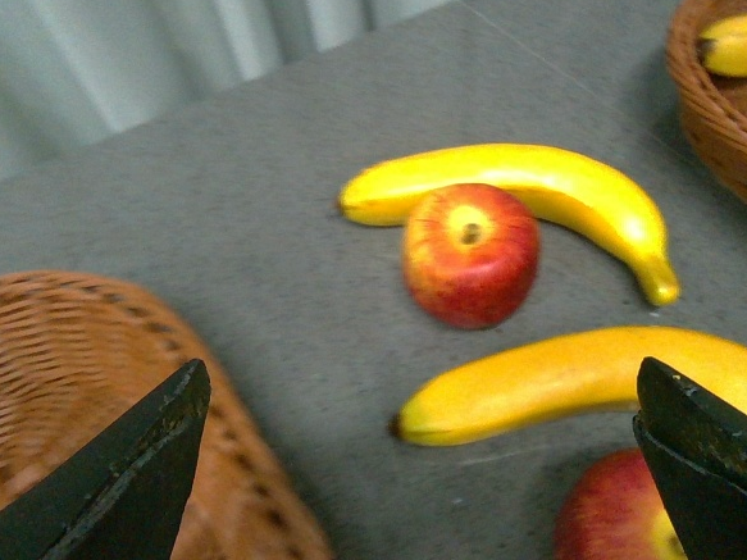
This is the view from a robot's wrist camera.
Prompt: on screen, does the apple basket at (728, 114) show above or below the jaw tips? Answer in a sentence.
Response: In the camera image, the apple basket at (728, 114) is above the jaw tips.

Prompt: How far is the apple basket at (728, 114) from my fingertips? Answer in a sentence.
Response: The apple basket at (728, 114) is 263 millimetres away.

